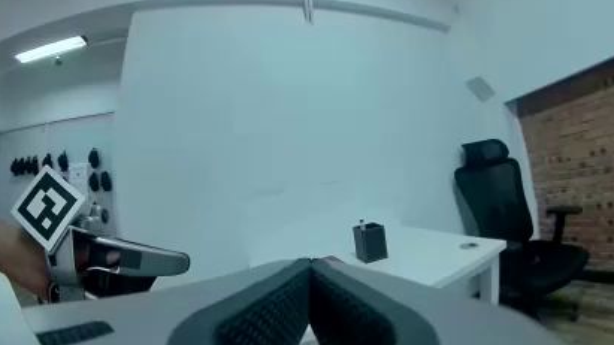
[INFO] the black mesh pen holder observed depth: 72.4cm
